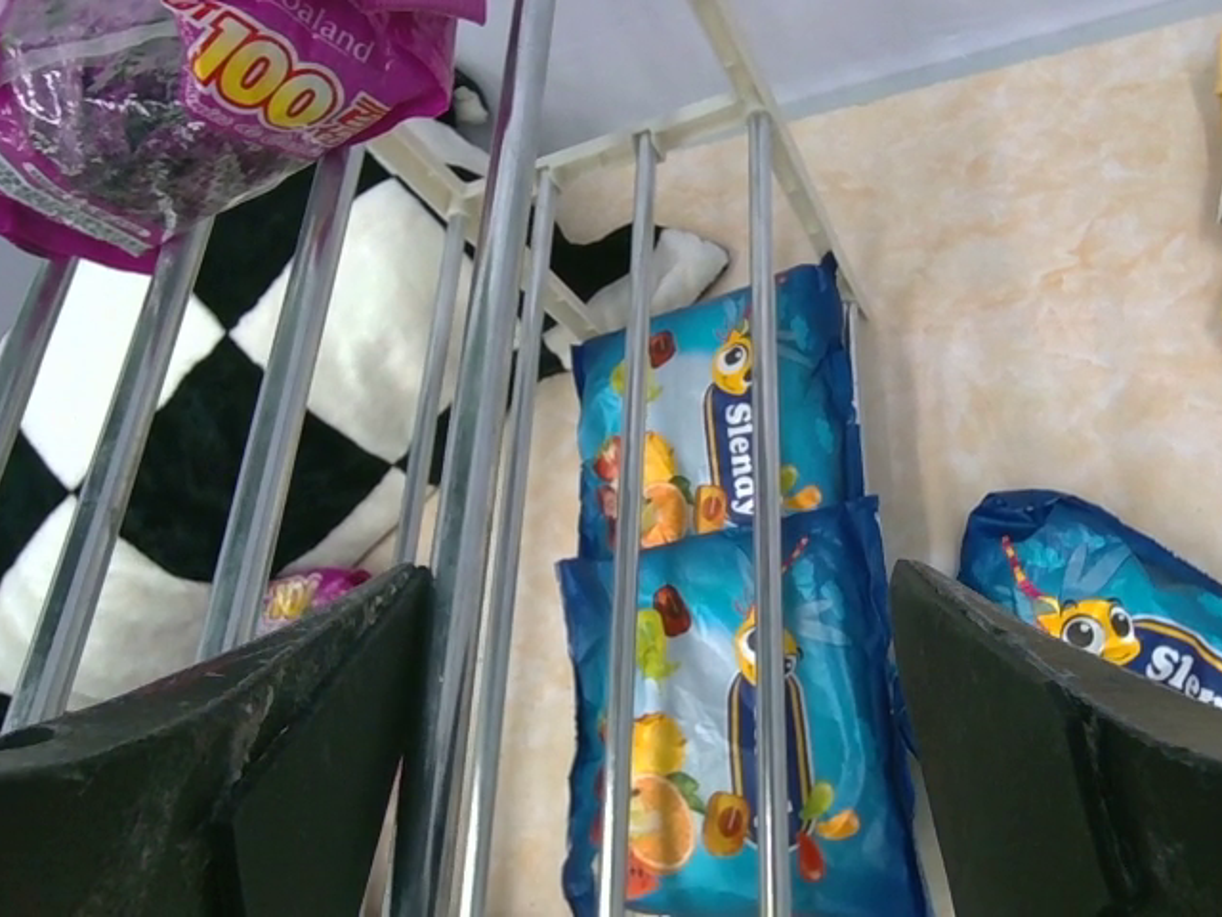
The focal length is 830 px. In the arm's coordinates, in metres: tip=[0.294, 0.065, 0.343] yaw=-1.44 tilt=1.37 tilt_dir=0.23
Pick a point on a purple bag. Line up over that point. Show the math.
Purple bag: at (88, 123)
Where the gripper would land: (943, 778)
Offset right in the picture ≈ -0.115 m
Offset up in the picture ≈ 0.105 m
Picture right, in the arm's axes = (cos(yaw), sin(yaw)) = (cos(-1.44), sin(-1.44)) = (0.130, -0.991)
Picture up, in the arm's axes = (-sin(yaw), cos(yaw)) = (0.991, 0.130)
Move = offset right × picture right + offset up × picture up = -0.115 × (0.130, -0.991) + 0.105 × (0.991, 0.130) = (0.089, 0.128) m
Target = tip + move = (0.294, 0.065) + (0.089, 0.128) = (0.383, 0.193) m
Distance to move = √(0.089² + 0.128²) = 0.156 m
Already lined up (within 0.02 m)? 0.156 ≥ 0.02, so no
